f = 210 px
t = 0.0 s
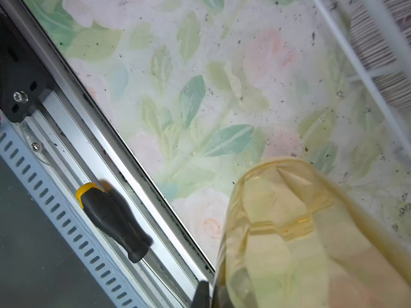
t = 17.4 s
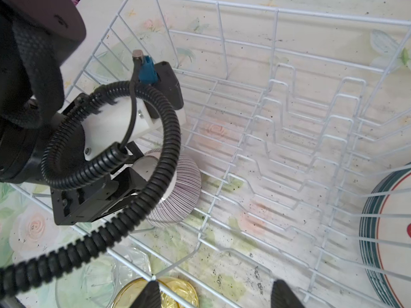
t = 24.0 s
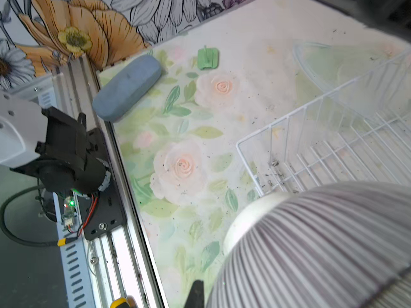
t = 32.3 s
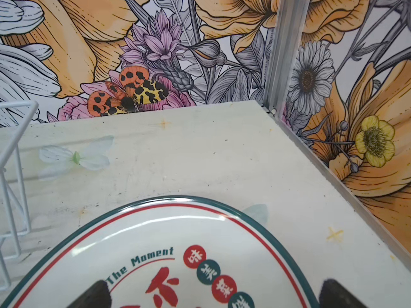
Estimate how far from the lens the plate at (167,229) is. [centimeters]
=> Roughly 18.6 cm from the viewpoint.
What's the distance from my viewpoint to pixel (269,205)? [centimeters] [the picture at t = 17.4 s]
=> It's 29.9 cm away.
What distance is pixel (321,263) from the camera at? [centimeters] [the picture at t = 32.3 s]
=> Pixel (321,263) sits about 19.7 cm away.
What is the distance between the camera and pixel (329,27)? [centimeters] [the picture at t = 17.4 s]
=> 38.2 cm, roughly.
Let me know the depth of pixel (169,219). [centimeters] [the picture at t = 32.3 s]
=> The camera is 18.9 cm from pixel (169,219).
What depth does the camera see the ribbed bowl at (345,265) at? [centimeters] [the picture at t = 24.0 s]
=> The camera is 4.9 cm from the ribbed bowl at (345,265).
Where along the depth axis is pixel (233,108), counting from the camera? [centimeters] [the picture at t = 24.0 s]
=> About 42.3 cm.
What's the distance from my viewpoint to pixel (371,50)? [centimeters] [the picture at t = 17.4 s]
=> Estimated at 34.4 cm.
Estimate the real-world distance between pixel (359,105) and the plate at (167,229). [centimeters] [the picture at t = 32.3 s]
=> Roughly 30.6 cm.
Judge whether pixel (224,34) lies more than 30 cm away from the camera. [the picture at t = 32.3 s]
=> Yep
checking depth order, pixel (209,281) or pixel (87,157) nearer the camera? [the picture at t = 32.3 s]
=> Pixel (209,281) is nearer the lens.
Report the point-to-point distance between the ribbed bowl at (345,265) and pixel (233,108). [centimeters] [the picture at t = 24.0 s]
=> About 39.0 cm apart.
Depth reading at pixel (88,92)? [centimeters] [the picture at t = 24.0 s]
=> Approximately 49.8 cm.
